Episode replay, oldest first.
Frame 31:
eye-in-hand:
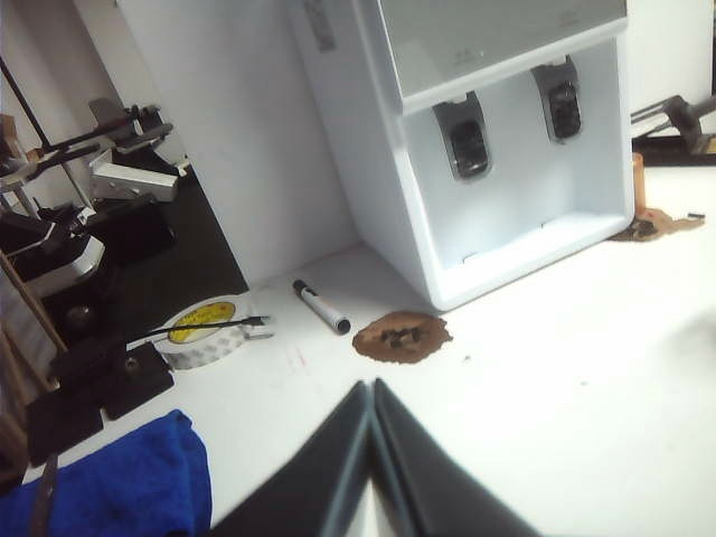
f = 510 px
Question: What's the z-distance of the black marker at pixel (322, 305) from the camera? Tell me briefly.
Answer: About 0.615 m from the camera.

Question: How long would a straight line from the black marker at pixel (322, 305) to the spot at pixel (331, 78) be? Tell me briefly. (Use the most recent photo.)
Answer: 0.261 m

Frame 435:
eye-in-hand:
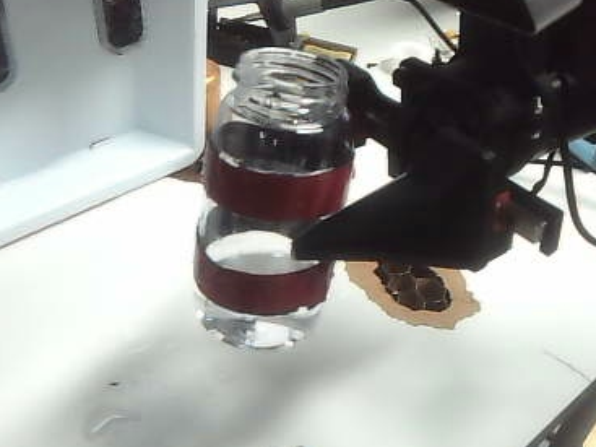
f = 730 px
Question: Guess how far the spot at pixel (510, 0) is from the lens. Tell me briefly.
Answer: The camera is 0.290 m from the spot at pixel (510, 0).

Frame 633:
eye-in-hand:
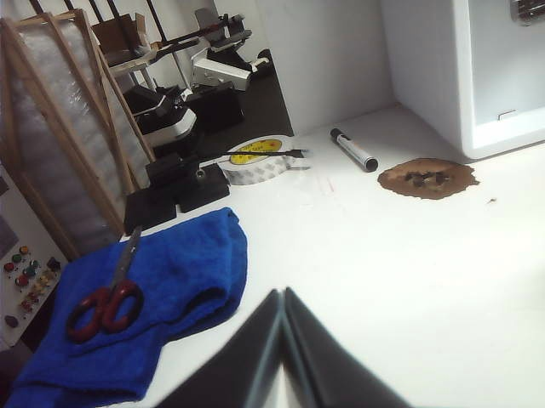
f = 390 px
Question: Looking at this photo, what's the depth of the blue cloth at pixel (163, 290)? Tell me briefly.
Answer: 0.383 m, roughly.

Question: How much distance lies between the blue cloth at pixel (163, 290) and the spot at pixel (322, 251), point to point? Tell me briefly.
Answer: My estimate is 0.163 m.

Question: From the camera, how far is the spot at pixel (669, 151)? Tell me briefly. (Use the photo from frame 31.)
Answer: Around 0.699 m.

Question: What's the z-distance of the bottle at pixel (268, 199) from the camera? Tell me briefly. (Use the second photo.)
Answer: Maybe 0.287 m.

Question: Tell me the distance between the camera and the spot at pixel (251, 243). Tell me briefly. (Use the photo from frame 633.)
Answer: 0.444 m from the camera.

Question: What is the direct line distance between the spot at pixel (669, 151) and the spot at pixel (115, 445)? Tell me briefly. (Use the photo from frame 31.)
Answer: 0.762 m

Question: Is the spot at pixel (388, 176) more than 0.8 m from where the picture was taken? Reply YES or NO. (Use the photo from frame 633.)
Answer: NO

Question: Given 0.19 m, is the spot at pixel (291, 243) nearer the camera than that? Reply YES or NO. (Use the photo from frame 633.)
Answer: NO

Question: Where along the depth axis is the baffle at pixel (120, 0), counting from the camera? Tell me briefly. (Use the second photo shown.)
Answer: It's roughly 0.520 m from the lens.

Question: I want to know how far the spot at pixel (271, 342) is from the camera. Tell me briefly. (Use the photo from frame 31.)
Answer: It's 0.607 m away.

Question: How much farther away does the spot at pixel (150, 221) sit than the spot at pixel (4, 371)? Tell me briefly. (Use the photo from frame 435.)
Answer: About 0.123 m.

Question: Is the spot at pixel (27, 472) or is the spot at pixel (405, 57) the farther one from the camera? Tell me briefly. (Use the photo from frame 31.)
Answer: The spot at pixel (27, 472) is more distant.

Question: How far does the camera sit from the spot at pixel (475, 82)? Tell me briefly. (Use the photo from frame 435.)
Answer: That's 0.338 m.

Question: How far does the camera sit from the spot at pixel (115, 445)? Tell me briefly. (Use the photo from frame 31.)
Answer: 0.483 m, roughly.

